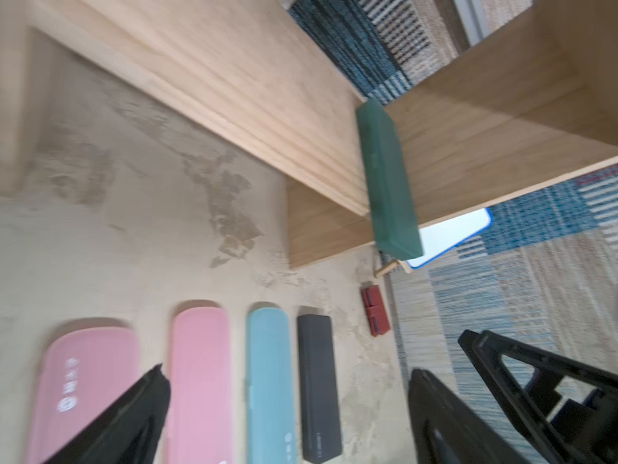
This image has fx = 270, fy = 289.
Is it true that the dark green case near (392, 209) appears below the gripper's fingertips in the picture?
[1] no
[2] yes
1
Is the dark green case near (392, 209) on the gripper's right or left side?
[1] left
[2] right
2
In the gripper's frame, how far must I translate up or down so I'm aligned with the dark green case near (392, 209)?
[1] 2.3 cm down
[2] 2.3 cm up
1
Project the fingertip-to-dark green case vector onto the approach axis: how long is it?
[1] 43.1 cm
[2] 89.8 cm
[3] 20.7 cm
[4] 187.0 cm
3
